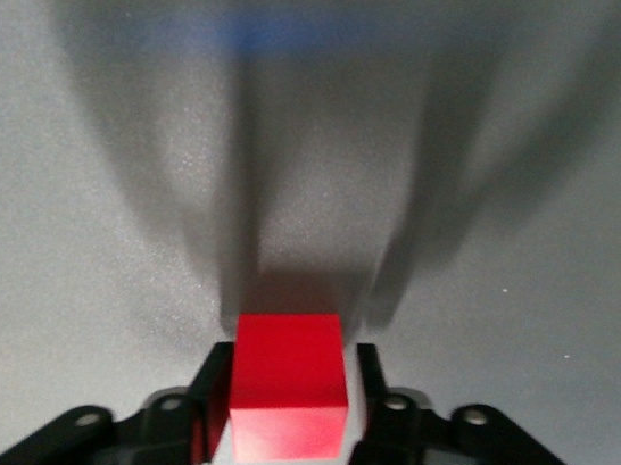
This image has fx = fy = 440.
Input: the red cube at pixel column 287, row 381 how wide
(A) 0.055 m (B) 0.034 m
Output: (B) 0.034 m
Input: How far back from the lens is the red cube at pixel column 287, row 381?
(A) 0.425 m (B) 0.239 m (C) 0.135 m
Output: (C) 0.135 m
